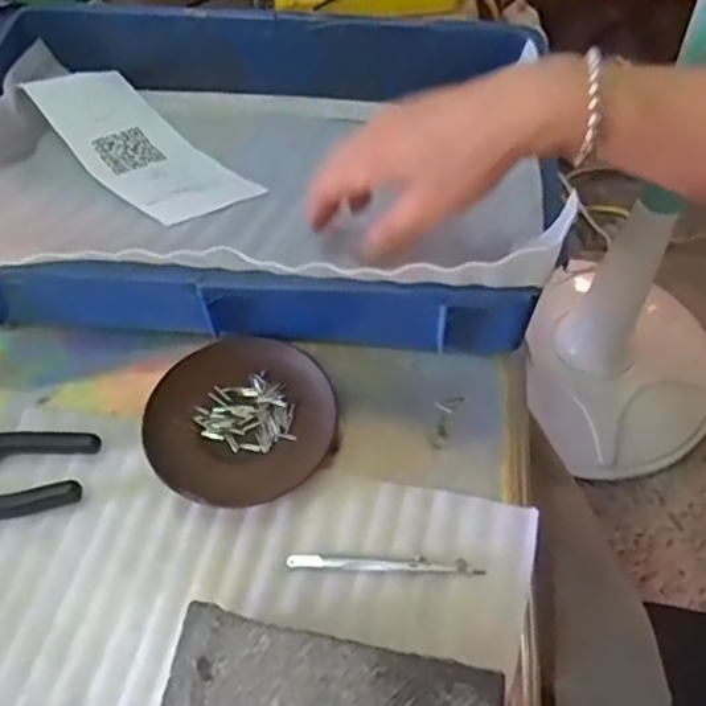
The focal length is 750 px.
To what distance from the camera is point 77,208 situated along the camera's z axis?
530 millimetres

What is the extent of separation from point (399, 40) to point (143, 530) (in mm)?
427

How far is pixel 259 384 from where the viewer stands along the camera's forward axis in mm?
487

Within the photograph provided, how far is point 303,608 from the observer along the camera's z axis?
412 millimetres

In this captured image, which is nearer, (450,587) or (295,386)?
(450,587)

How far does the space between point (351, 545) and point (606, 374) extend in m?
0.726

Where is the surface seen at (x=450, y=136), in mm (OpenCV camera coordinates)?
(48, -106, 367)

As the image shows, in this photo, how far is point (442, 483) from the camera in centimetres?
45.5

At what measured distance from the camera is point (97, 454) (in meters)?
0.467

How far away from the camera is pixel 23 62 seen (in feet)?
2.063

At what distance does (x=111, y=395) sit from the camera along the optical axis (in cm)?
49.7

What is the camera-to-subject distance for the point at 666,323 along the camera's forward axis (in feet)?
3.762

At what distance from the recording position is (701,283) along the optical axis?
118.9cm

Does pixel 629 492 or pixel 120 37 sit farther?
pixel 629 492

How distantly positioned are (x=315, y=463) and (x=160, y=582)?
0.111 metres

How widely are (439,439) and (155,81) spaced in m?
0.422

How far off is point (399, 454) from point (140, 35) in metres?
0.422

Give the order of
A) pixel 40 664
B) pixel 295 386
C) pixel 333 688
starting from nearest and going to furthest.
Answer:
pixel 333 688 → pixel 40 664 → pixel 295 386

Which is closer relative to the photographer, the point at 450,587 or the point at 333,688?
the point at 333,688

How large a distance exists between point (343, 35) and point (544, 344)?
582mm

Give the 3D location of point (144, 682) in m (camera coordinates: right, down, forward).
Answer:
(-0.109, 0.173, 0.394)

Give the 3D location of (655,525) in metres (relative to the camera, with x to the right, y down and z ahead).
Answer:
(0.403, 0.230, 1.003)

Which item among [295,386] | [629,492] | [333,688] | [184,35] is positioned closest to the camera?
[333,688]
